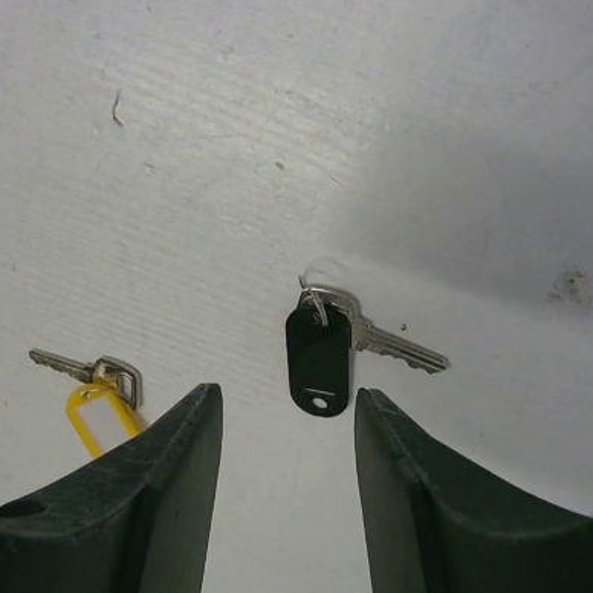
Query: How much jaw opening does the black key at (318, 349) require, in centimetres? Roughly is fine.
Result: 2 cm
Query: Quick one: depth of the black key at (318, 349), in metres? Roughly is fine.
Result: 0.20 m
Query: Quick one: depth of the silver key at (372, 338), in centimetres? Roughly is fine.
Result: 20 cm
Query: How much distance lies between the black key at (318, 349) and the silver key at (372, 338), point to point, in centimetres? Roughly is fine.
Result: 2 cm
